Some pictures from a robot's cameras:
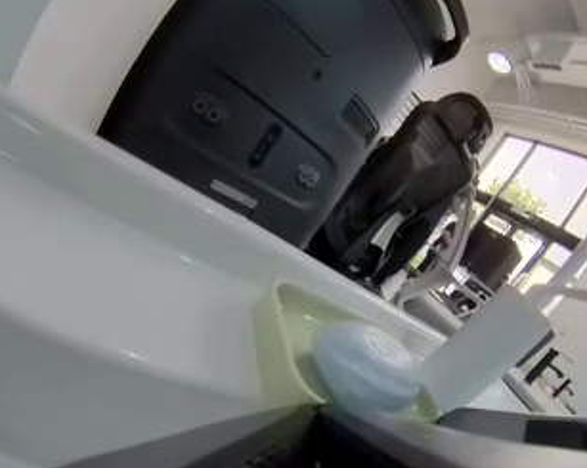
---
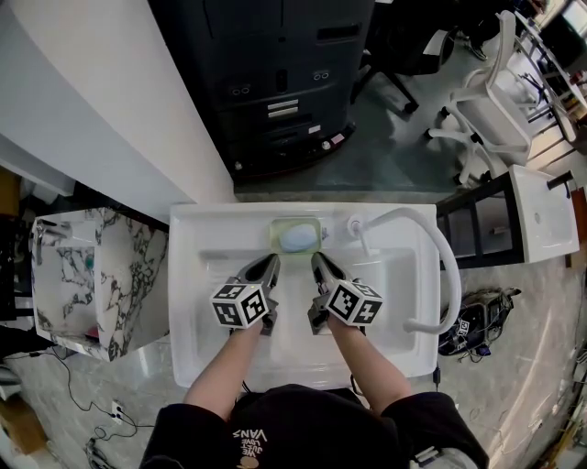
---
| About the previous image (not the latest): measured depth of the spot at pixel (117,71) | 11.7 inches |
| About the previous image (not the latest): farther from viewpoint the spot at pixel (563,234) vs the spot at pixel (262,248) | the spot at pixel (563,234) |
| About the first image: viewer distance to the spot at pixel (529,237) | 161.9 inches |
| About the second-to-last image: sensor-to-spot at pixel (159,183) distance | 5.9 inches |
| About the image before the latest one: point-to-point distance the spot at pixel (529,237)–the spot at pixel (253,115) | 216.1 inches |
